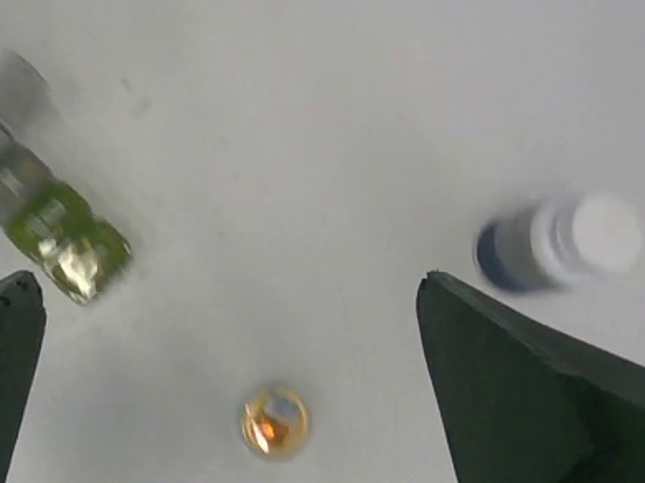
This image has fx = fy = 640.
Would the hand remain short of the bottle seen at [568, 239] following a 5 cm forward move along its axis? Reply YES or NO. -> YES.
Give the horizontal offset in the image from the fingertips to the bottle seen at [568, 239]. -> Right: 16.3 cm.
